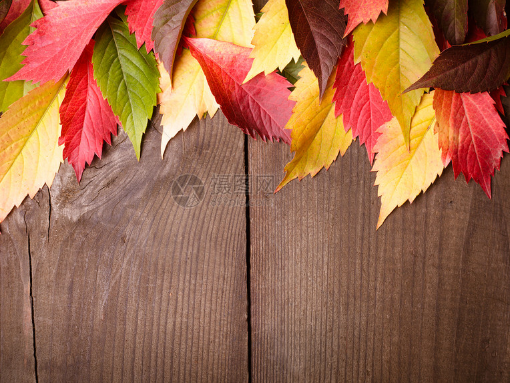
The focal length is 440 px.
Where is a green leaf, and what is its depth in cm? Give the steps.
Location: (126, 77)
Opposite edges: (109, 17), (138, 159)
Apparent size = √((138 − 109)² + (159 − 17)²) = 145 px
True size ≈ 8.8 cm
Depth = focal length × true size / apparent size = 440 × 8.8 / 145 = 26.7 cm
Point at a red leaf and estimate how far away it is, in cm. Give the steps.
Location: (84, 115)
Opposite edges: (79, 180), (89, 41)
Apparent size = √((89 − 79)² + (180 − 41)²) = 139 px
True size ≈ 8.7 cm
Depth = focal length × true size / apparent size = 440 × 8.7 / 139 = 27.5 cm
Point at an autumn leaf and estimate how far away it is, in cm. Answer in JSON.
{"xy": [17, 156], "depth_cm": 27.5}
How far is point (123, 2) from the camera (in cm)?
26.3
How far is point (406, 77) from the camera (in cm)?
24.4
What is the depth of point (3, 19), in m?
0.268
